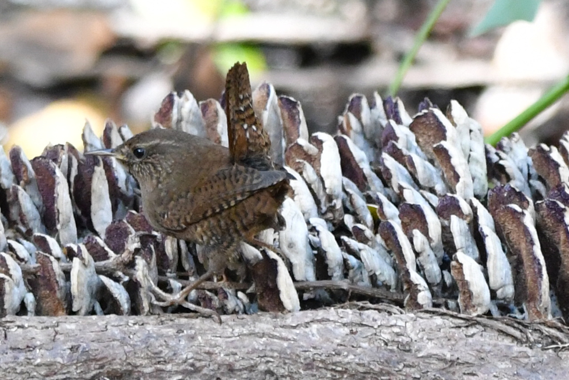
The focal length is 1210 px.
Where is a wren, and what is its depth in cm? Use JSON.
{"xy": [209, 181], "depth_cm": 42.4}
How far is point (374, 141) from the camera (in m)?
0.40
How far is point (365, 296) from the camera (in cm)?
34.8
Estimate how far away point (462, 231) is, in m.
0.34
